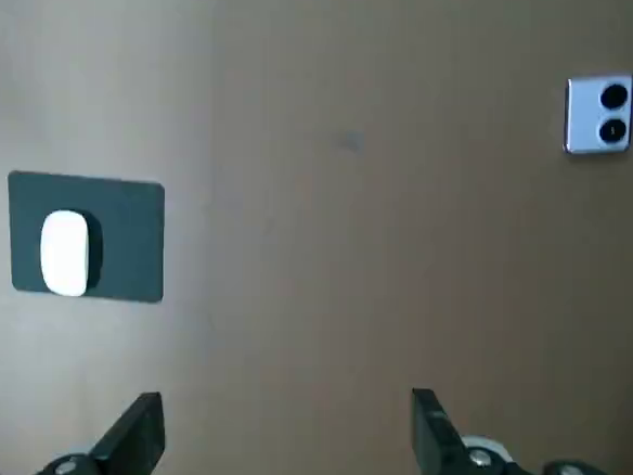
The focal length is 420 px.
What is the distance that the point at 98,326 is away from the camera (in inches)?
22.77

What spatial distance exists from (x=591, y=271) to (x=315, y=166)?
1.280 feet

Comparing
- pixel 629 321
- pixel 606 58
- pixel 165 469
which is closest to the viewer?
pixel 606 58

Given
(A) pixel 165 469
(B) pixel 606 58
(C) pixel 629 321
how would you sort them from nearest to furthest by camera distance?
(B) pixel 606 58
(C) pixel 629 321
(A) pixel 165 469

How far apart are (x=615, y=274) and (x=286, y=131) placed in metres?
0.472

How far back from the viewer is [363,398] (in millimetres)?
590

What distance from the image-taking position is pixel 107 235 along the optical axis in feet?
1.824

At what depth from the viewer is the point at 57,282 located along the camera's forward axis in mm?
553

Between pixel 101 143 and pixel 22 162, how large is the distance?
110mm

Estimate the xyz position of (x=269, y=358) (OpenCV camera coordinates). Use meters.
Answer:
(-0.066, 0.169, 0.582)

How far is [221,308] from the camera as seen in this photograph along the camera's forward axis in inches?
22.49

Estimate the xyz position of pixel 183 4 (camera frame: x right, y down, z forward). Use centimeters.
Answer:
(-16.0, -28.1, 50.7)

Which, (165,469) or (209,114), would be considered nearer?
(209,114)

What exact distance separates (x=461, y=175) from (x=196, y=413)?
493 mm

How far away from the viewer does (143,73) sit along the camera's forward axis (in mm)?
521

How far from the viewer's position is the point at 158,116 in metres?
0.530

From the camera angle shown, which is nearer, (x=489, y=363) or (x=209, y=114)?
(x=209, y=114)

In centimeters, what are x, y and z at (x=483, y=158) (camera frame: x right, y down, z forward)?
(21.2, -9.9, 53.3)

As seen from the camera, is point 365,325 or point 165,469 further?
point 165,469

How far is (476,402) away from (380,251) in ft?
0.856

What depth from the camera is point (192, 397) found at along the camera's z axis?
0.594m

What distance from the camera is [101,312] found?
22.62 inches

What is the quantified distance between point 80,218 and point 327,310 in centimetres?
34.6
